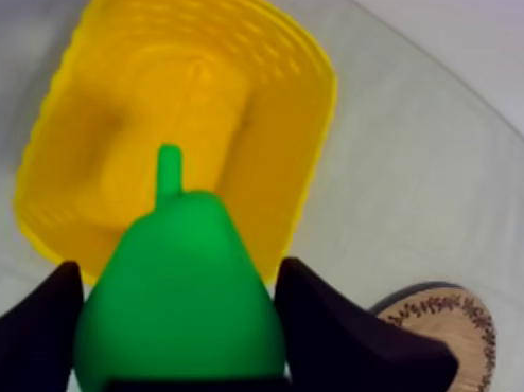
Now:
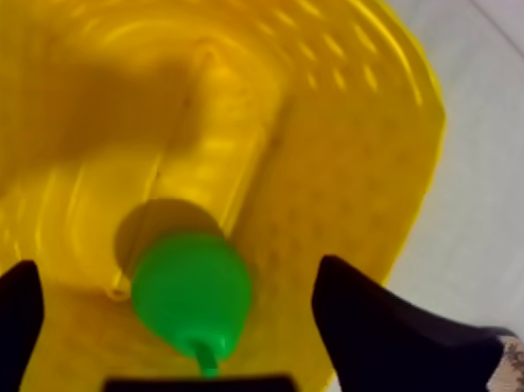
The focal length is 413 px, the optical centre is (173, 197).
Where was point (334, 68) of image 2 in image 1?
[274, 65]
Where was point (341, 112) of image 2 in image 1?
[281, 92]
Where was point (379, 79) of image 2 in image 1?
[298, 65]
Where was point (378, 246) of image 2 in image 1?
[305, 157]
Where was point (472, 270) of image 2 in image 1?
[414, 225]
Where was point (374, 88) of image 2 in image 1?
[296, 71]
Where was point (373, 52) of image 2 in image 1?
[292, 49]
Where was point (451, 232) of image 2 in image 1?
[388, 192]
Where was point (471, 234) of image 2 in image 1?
[407, 195]
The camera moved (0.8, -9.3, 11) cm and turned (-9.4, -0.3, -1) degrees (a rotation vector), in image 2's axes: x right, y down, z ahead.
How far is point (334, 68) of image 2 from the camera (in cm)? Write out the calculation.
Same point in image 1: (274, 65)
Lens distortion: too large to triangulate
Depth ≈ 18.1 cm
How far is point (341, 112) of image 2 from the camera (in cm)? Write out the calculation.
Same point in image 1: (281, 92)
Lens distortion: too large to triangulate
Depth ≈ 19.0 cm
